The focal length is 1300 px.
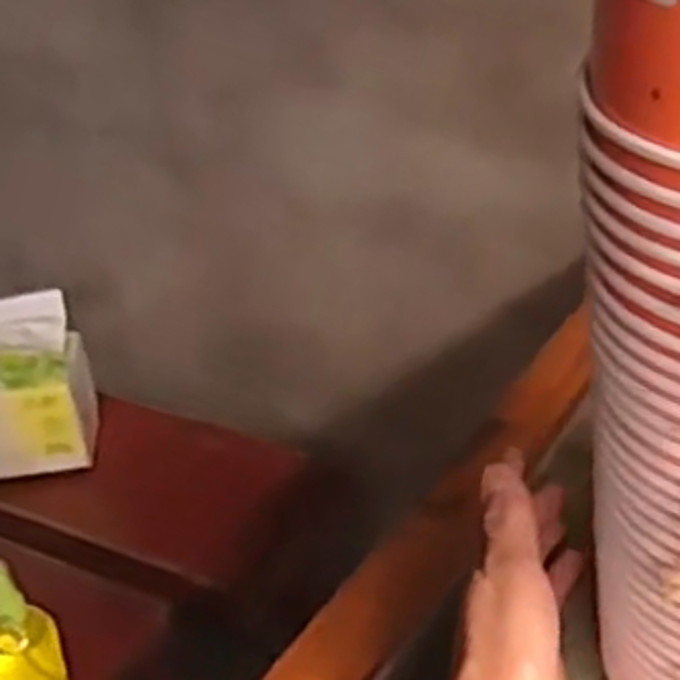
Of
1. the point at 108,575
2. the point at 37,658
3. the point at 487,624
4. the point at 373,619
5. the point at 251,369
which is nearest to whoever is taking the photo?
the point at 487,624

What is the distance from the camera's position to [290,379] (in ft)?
4.212

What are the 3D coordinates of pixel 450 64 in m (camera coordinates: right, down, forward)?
(0.086, -0.211, 1.008)

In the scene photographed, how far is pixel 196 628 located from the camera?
38.60 inches

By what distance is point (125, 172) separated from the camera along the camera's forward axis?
1280 millimetres

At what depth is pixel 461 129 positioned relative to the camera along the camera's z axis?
1049 mm

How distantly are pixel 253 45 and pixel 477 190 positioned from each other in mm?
219

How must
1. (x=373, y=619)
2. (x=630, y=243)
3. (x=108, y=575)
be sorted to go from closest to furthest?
(x=630, y=243)
(x=373, y=619)
(x=108, y=575)

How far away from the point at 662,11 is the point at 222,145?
844 mm

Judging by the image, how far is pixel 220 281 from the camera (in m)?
1.289

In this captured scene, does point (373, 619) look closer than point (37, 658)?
Yes

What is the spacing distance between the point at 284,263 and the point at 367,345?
108mm

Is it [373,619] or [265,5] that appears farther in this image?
[265,5]

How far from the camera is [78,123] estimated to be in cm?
127.3

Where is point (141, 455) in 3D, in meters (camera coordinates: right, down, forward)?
(-0.169, 0.099, 1.133)

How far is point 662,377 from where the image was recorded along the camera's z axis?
42.1cm

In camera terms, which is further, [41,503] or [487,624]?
[41,503]

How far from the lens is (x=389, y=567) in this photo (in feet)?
2.068

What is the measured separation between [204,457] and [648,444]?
28.82 inches

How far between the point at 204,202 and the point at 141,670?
0.466 m

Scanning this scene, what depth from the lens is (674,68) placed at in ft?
1.219

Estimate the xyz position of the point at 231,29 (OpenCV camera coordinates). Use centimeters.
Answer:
(-8.8, -25.5, 109.8)

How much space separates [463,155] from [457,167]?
0.057ft
